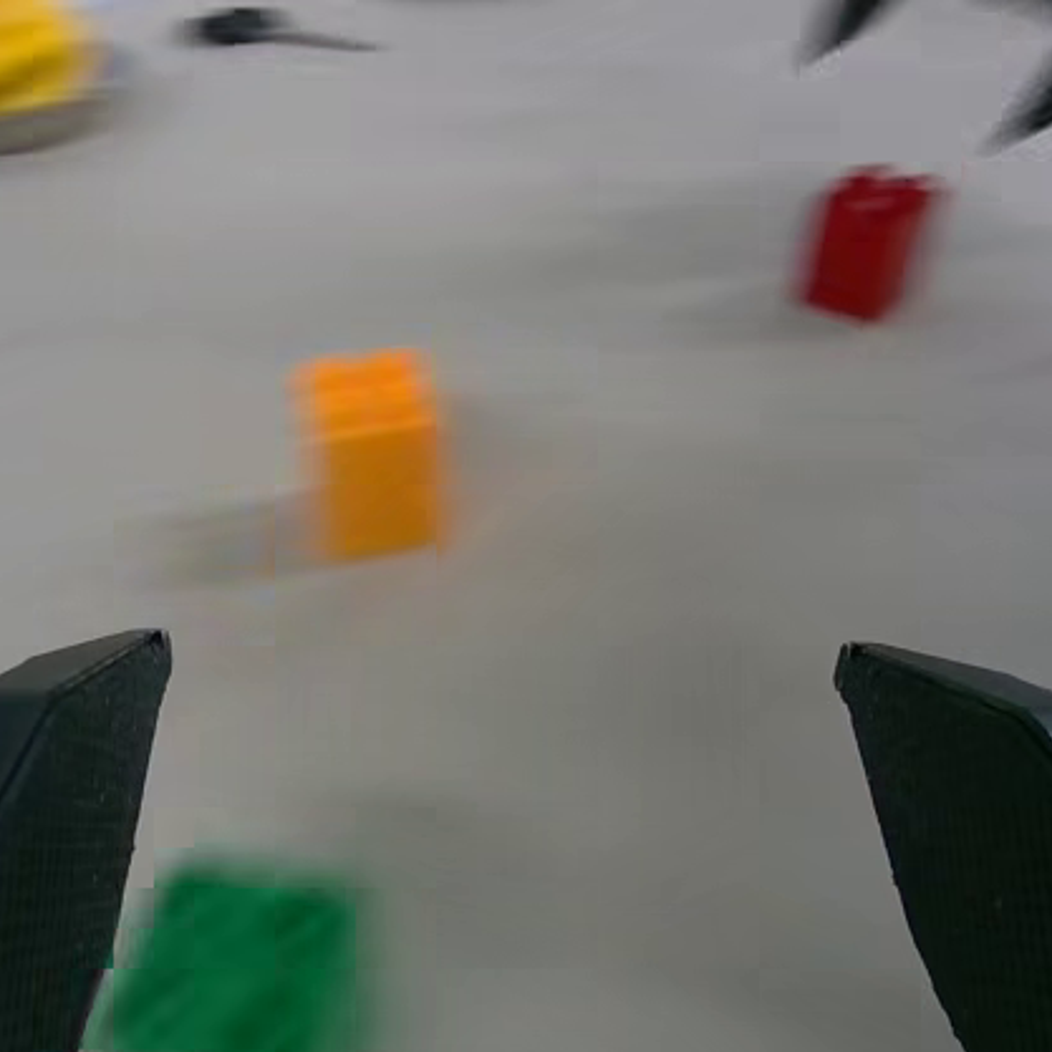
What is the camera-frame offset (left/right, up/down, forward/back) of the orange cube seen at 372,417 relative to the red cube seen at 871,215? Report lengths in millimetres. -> 162 mm left; 86 mm down; 91 mm back
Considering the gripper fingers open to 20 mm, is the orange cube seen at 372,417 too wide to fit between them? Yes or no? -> yes
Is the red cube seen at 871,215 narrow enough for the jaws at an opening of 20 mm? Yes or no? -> no
